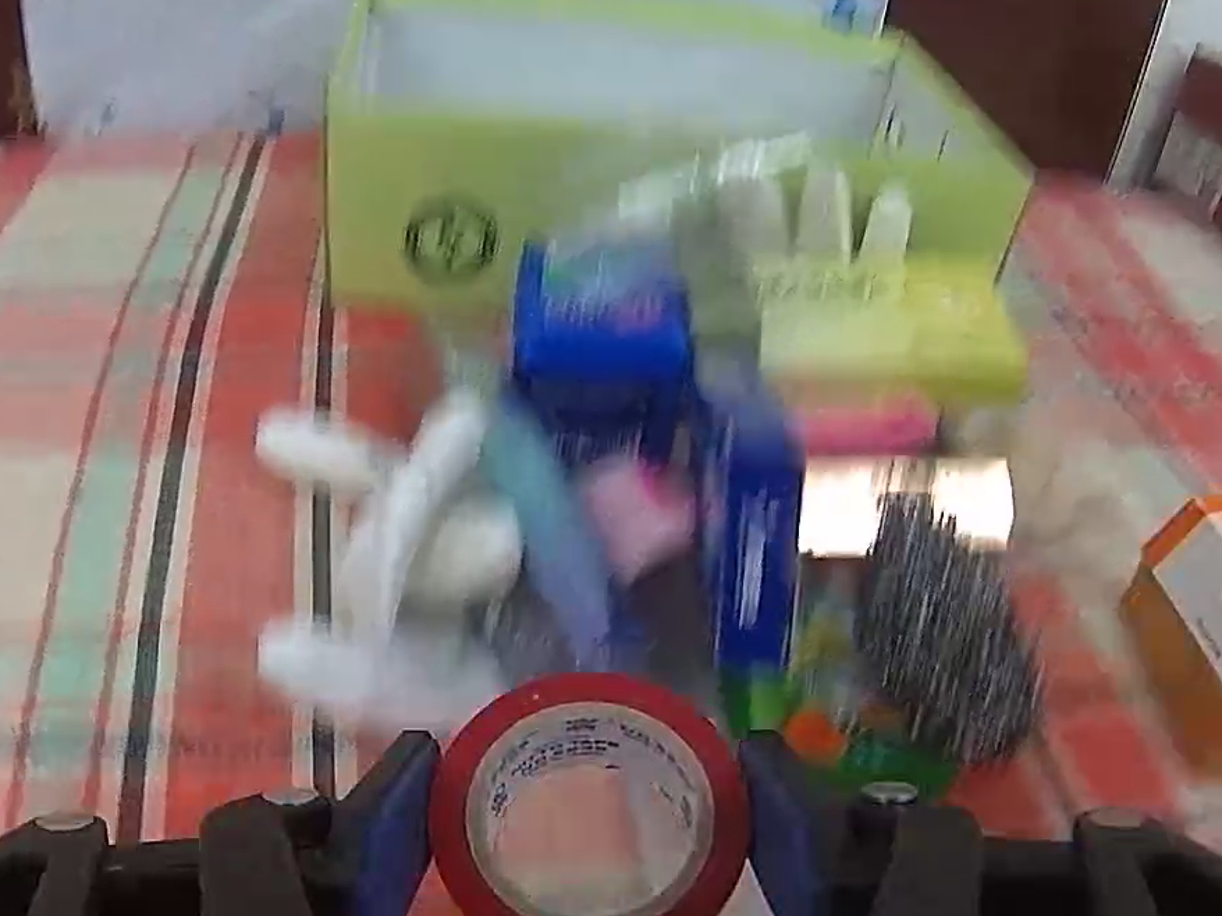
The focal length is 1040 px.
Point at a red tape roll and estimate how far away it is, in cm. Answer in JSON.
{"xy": [586, 717], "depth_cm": 13.4}
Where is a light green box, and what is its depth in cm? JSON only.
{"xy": [571, 77], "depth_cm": 47.7}
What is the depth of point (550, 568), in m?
0.252
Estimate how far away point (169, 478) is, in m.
0.315
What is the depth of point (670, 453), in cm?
31.8
